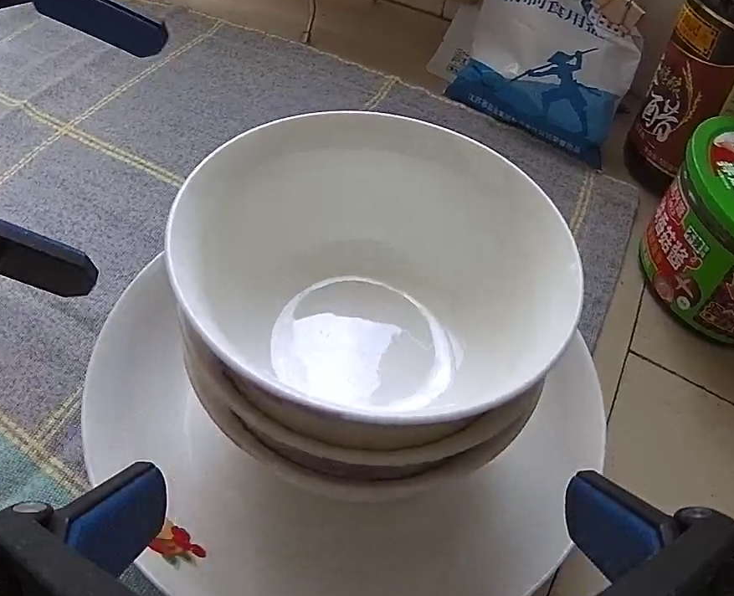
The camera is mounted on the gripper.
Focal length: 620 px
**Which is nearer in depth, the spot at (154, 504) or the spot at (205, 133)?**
Between the spot at (205, 133) and the spot at (154, 504), the nearer to the camera turns out to be the spot at (154, 504).

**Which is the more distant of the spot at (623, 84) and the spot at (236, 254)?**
Looking at the spot at (623, 84) and the spot at (236, 254), the one further back is the spot at (623, 84).

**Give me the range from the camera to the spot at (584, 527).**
The spot at (584, 527) is at a depth of 4.6 inches.

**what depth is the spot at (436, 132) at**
From the viewpoint of this photo, the spot at (436, 132) is 5.8 inches away.

